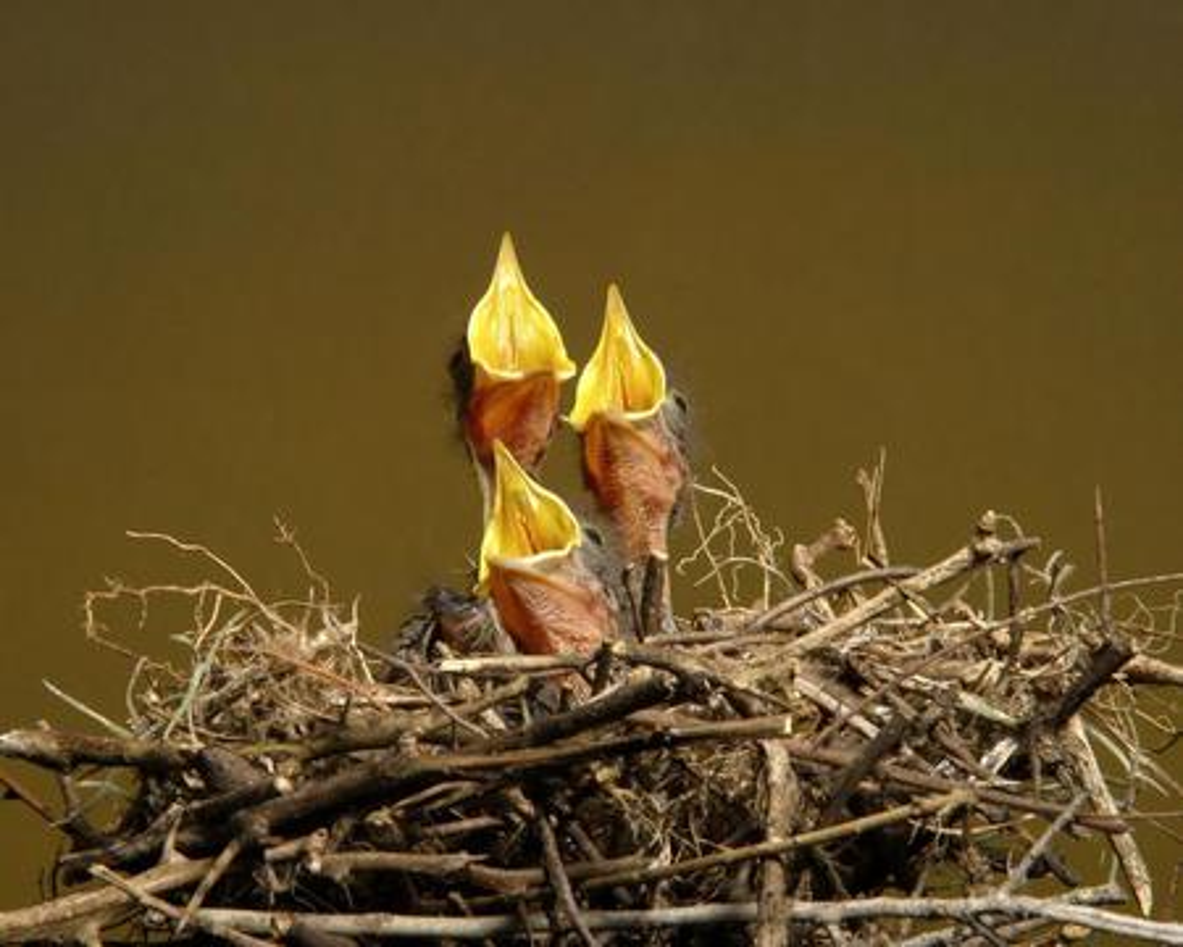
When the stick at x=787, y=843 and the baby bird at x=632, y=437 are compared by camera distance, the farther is the baby bird.
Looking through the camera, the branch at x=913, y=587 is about 21.0 in away.
